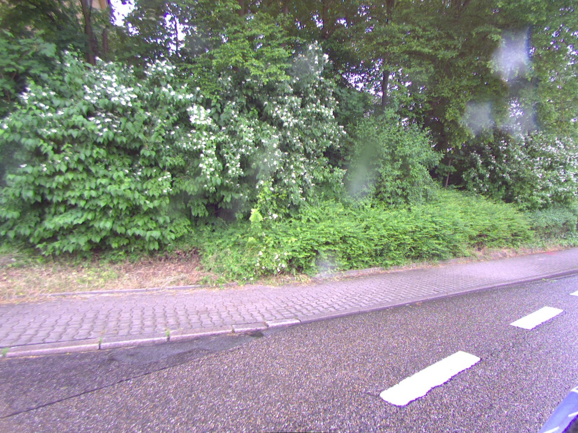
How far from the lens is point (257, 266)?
6.57 meters

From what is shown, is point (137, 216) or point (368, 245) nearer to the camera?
point (137, 216)

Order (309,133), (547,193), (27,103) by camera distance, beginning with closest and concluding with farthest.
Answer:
(27,103) → (309,133) → (547,193)

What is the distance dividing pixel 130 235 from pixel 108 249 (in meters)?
0.61

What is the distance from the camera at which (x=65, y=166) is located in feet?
18.6

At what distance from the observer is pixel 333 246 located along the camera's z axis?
7742mm

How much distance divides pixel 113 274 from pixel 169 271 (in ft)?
2.90

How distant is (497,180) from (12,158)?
14.4 m

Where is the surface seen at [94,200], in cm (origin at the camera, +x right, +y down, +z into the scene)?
(-318, -26, 594)

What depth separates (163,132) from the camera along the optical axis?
6060mm

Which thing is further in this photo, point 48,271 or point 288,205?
point 288,205

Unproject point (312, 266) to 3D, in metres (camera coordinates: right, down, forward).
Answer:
(0.48, 0.99, 7.29)

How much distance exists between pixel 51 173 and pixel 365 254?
19.9 ft

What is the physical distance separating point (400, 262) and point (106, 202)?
623cm

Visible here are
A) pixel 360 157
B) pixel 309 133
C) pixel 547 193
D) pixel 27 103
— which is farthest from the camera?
pixel 547 193

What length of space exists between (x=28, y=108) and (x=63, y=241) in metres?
2.38

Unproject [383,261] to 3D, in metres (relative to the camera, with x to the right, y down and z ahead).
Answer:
(2.18, 0.99, 8.20)

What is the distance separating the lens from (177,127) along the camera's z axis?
6553 mm

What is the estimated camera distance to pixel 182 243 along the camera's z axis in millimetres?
7116

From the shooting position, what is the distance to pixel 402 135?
9513mm

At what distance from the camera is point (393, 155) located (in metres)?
9.55

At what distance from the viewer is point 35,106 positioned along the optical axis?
543 centimetres

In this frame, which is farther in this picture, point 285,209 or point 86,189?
point 285,209
